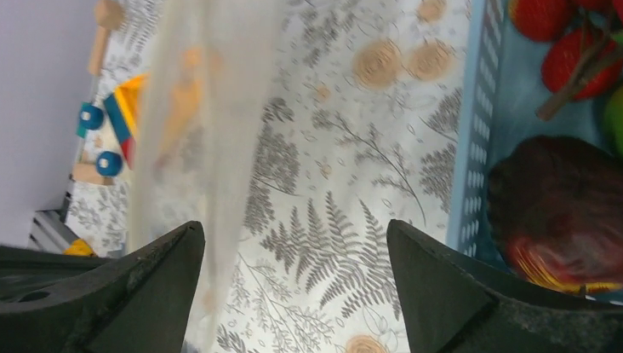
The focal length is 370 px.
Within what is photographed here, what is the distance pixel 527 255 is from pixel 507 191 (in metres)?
0.04

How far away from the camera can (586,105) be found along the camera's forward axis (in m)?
0.23

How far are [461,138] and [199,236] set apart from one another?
0.13 meters

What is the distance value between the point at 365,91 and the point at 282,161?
97mm

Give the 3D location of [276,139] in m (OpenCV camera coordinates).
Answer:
(-0.034, -0.034, 0.345)

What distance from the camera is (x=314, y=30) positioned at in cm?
32.7

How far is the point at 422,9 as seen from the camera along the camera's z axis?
0.924ft

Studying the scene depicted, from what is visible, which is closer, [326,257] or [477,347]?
[477,347]

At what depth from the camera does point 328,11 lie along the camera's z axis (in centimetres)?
32.1

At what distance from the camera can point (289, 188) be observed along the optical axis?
1.104 ft

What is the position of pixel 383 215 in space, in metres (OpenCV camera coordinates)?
(0.056, 0.031, 0.293)

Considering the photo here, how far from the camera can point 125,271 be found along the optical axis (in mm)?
88

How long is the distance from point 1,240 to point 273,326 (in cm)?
49.9

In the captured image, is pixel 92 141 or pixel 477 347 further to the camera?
pixel 92 141

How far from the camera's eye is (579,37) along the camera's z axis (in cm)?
20.3

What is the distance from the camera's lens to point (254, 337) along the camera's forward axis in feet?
1.16

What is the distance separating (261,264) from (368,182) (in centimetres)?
13.3

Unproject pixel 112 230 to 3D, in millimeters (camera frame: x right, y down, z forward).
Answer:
(-262, 71, 470)

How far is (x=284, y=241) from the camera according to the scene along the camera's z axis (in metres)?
0.34

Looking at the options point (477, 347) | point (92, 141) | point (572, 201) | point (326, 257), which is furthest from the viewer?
point (92, 141)

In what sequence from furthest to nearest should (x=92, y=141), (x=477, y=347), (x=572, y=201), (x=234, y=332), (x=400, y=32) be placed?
(x=92, y=141) > (x=234, y=332) > (x=400, y=32) > (x=572, y=201) > (x=477, y=347)

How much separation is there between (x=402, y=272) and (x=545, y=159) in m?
0.12

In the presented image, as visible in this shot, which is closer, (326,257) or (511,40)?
(511,40)
